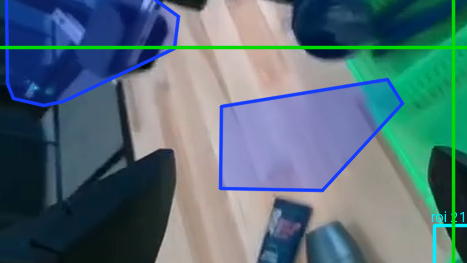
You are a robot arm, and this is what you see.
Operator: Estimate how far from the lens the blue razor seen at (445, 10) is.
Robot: about 33.6 cm
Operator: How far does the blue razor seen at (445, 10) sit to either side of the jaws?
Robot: 13.2 cm to the right
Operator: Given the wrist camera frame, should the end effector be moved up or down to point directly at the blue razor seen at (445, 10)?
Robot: up
